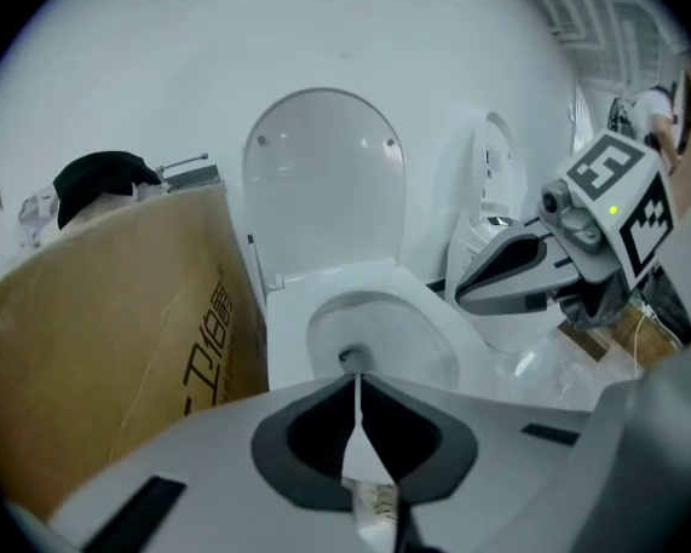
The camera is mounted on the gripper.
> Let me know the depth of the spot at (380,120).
34 cm
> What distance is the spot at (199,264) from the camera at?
29 cm
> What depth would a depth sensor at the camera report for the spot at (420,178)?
68 cm
